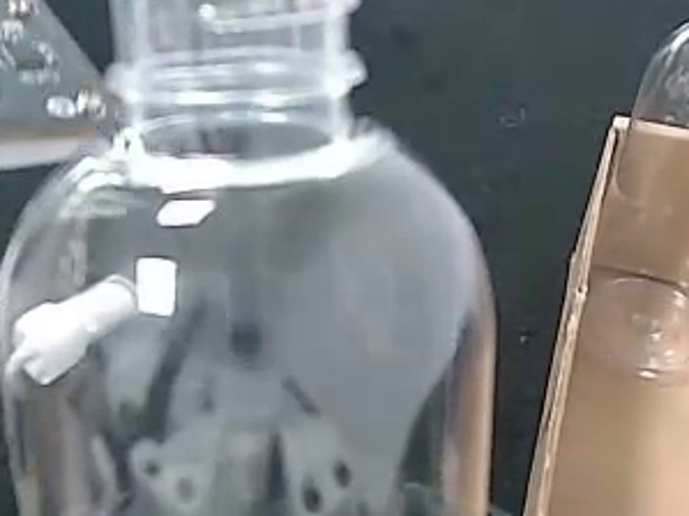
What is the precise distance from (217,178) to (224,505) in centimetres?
3.7

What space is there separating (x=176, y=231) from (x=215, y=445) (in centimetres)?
2.5

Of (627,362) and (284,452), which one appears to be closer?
(284,452)

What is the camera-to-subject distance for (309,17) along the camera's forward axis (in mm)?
115

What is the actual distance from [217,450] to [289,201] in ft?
0.096

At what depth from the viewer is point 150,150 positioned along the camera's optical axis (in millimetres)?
119

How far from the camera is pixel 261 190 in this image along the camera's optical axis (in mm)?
117

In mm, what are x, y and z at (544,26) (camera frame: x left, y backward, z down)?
(-71, -379, -81)

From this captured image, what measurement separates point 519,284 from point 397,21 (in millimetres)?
127

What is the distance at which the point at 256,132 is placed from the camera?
0.385 ft

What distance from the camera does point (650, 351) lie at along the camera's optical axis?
0.287 meters

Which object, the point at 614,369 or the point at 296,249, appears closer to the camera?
the point at 296,249

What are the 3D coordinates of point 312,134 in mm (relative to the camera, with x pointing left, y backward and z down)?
(4, -118, -14)

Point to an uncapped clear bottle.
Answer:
(256, 420)

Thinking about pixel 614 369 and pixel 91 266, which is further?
pixel 614 369

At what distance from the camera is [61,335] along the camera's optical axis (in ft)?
0.389

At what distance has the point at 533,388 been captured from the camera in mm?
277

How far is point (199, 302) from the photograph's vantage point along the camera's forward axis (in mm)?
116
